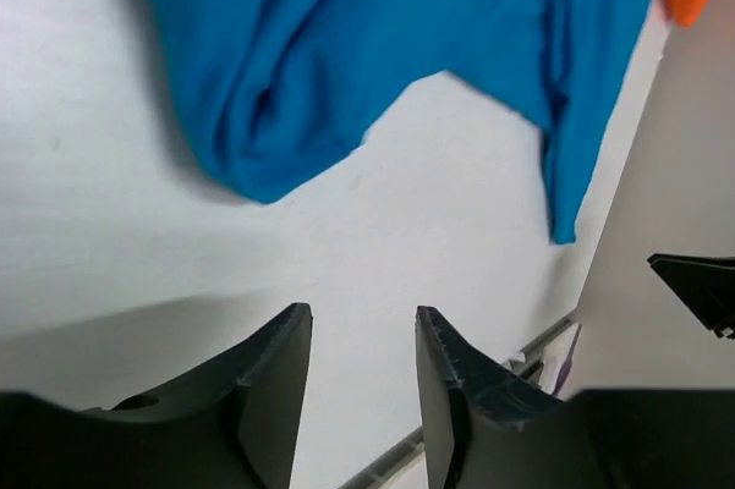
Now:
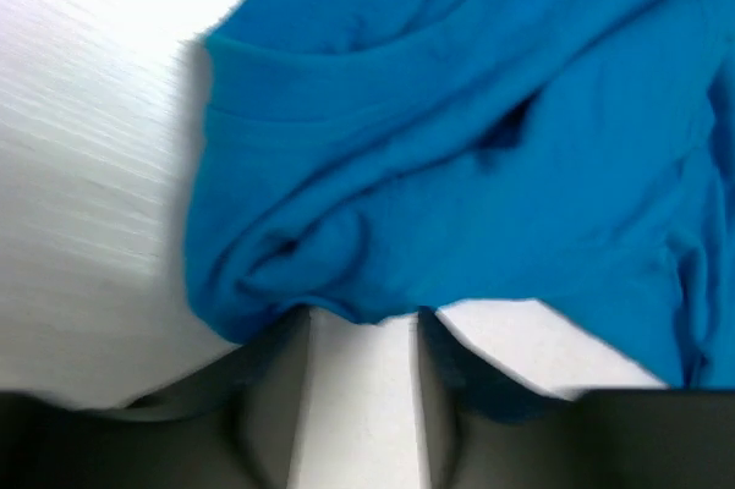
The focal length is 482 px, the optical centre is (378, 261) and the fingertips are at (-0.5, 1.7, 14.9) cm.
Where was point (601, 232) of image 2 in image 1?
out of view
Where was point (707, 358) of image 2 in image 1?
[566, 98]
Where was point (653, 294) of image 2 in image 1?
[526, 43]
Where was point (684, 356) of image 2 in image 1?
[549, 97]
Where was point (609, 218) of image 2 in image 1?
out of view
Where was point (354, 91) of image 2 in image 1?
out of view
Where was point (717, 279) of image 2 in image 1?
[570, 22]
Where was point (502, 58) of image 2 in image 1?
out of view
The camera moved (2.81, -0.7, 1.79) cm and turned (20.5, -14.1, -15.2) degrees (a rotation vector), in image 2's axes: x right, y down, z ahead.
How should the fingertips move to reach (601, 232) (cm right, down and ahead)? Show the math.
Match in image 1: out of view, so can't triangulate
Estimated depth ≈ 21.4 cm
Right of the camera = (x - centre x) · depth / focal length = (601 - 378) · 21.4 / 482 = 9.9 cm
Down from the camera = (y - centre y) · depth / focal length = (232 - 261) · 21.4 / 482 = -1.3 cm
From the fingertips = (right, down, depth) - fingertips = (9.9, -1.3, 21.4) - (-0.5, 1.7, 14.9) = (10.4, -3.0, 6.5) cm
Between the fingers? no
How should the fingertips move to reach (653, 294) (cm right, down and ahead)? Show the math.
Match in image 1: (526, 43)
Lens distortion: small
Without the rotation = (526, 43) rotated by (-20.5, 14.1, 15.2) degrees = (684, 276)
Shift in x = 684 - 653 = 31 px
Pixels from centre = 684 - 378 = 306 px
Depth = (focal length · move right - pixels from centre · move ahead) / shift = (482 · 2.81 - 306 · 1.79) / 31 = (1354.42 - 547.74) / 31 = 806.68 / 31 = 26.0 cm
Right of the camera ≈ 15.1 cm
Down from the camera ≈ 1.8 cm
From the fingertips = (right, down, depth) - fingertips = (15.1, 1.8, 26.0) - (-0.5, 1.7, 14.9) = (15.6, 0.1, 11.1) cm
Between the fingers? no
